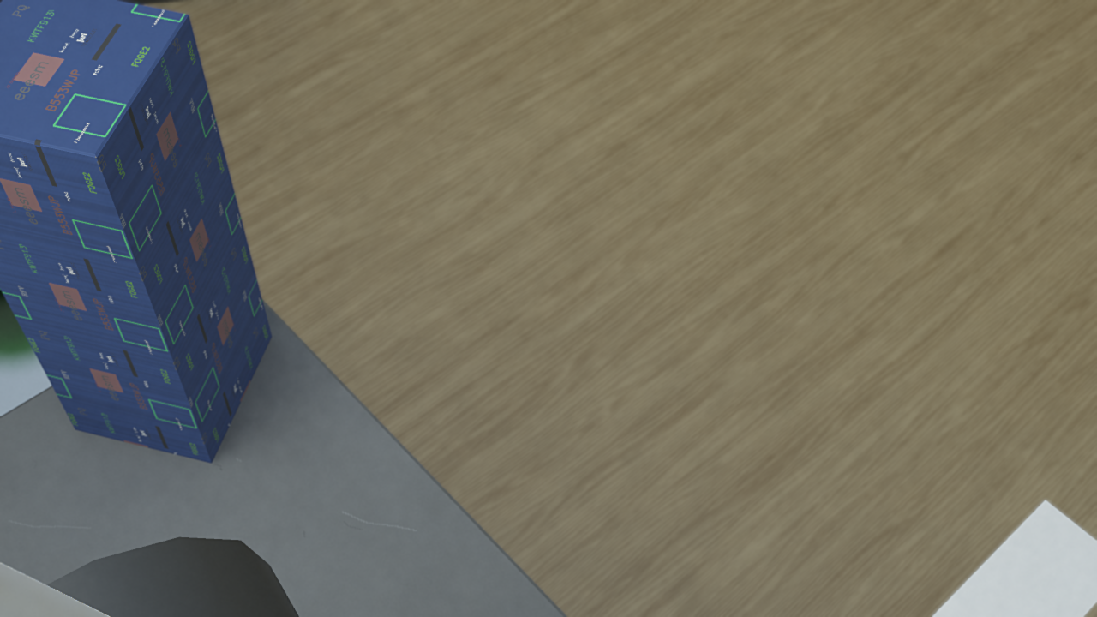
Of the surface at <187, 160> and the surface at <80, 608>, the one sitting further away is the surface at <187, 160>.
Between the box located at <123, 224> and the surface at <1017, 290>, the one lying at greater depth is the surface at <1017, 290>.
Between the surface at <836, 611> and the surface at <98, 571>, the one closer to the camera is the surface at <98, 571>.
